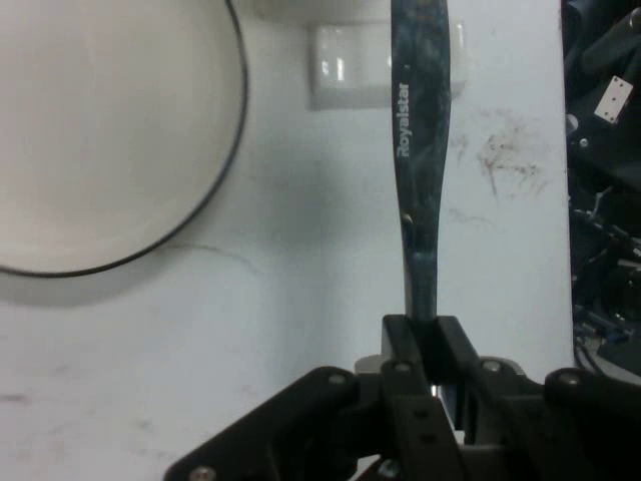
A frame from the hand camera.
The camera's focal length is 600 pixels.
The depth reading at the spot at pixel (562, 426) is 0.107 meters.
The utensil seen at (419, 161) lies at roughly 0.179 meters from the camera.
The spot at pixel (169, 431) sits 0.300 meters from the camera.
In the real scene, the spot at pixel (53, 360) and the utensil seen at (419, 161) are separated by 0.217 meters, point to point.
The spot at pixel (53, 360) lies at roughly 0.300 meters from the camera.
